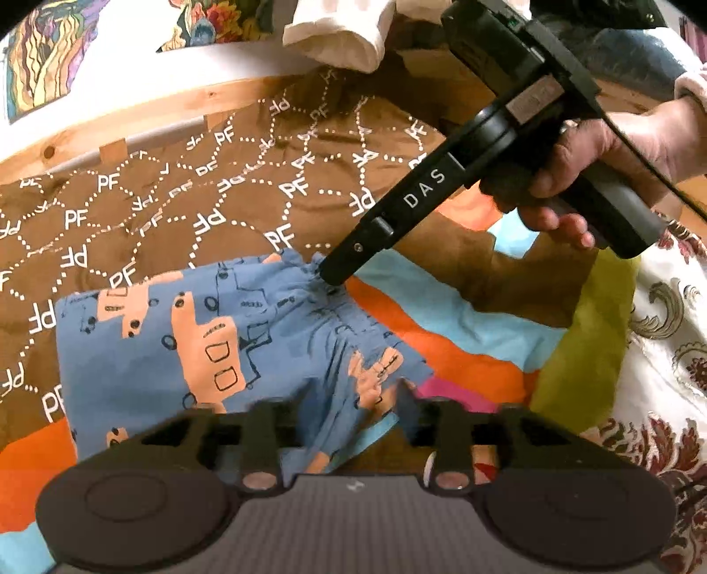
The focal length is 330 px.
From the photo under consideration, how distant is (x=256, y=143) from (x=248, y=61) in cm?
24.3

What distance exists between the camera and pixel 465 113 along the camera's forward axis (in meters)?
0.497

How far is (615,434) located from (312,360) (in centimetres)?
22.2

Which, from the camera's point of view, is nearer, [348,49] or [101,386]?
[101,386]

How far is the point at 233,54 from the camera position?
0.448m

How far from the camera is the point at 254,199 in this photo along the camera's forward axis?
0.314 metres

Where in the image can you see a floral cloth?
(663, 353)

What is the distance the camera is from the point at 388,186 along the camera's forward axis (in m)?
0.356

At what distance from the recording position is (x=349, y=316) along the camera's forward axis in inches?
8.18

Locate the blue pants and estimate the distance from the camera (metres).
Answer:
(229, 336), 0.194 metres

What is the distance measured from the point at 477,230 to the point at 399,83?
334mm

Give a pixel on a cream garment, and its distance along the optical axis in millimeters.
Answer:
(345, 26), 278 millimeters

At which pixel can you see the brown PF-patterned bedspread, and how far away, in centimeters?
[177, 200], 31.3 centimeters

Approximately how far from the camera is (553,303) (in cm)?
22.2

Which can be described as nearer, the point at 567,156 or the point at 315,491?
the point at 315,491

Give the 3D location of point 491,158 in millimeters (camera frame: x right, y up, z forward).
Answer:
(60, 66, 127)

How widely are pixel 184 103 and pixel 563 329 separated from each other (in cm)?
58.5

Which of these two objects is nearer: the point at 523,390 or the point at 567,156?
the point at 567,156

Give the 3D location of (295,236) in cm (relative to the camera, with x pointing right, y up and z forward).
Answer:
(-5.9, 6.8, 31.1)

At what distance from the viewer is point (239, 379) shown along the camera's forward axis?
180mm

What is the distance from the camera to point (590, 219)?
0.512ft
